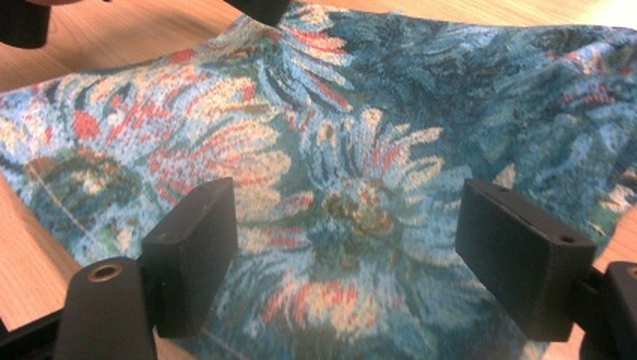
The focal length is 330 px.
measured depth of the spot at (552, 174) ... 0.11 m
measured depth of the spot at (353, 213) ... 0.14 m
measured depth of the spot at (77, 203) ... 0.11 m
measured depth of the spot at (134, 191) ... 0.11 m
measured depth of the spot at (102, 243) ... 0.10 m
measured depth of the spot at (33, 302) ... 0.12 m
